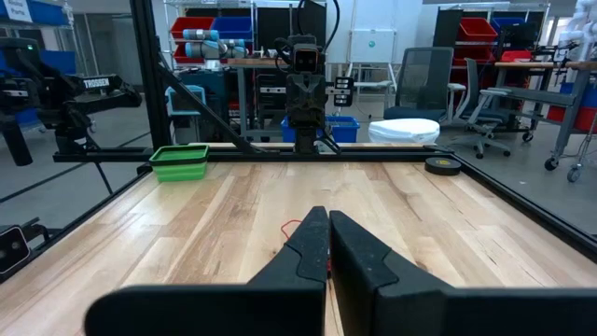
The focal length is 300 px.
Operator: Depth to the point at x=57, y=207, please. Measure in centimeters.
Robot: About 219.8 cm.
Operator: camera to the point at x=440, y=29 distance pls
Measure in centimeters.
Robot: Looks like 435.1 cm.
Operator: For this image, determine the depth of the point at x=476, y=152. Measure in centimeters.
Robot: About 336.5 cm from the camera.
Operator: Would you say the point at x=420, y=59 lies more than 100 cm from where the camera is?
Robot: yes
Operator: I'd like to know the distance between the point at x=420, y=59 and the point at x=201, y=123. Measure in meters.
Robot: About 2.167 m, straight-line.
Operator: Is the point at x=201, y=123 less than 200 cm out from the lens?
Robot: no
